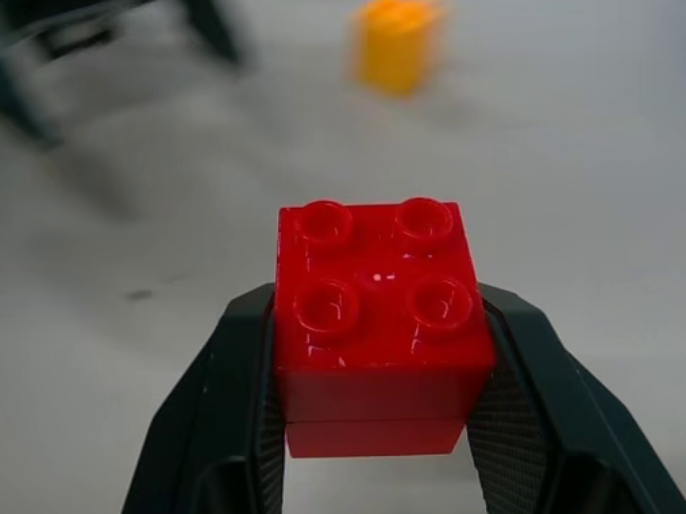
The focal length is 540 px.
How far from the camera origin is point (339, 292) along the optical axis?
7.5cm

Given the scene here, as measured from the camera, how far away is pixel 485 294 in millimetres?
86

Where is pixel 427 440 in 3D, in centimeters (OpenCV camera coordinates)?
(1.4, 3.1, 9.3)

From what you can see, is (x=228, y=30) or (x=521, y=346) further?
(x=228, y=30)

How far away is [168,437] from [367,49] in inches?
9.05

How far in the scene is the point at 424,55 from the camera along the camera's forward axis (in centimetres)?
25.3

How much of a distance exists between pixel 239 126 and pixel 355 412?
0.610 ft

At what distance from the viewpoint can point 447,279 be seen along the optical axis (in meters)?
0.08

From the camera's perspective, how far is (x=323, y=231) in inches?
3.34

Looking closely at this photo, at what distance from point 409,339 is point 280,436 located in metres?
0.02

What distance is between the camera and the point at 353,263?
0.269 feet

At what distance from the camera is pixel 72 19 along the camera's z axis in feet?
0.69

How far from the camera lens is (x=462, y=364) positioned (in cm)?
7.3

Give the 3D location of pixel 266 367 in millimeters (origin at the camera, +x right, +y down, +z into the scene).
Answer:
(-10, 14, 68)

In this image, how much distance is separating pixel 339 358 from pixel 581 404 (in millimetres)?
30

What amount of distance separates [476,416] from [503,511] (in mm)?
14

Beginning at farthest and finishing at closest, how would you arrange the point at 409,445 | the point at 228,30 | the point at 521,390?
the point at 228,30
the point at 409,445
the point at 521,390

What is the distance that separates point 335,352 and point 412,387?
13 millimetres

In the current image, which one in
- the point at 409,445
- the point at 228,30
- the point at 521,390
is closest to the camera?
the point at 521,390

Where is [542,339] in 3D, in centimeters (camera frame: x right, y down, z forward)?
(2.7, 1.1, 7.3)

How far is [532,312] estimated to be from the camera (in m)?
0.08

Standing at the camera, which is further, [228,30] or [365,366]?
[228,30]
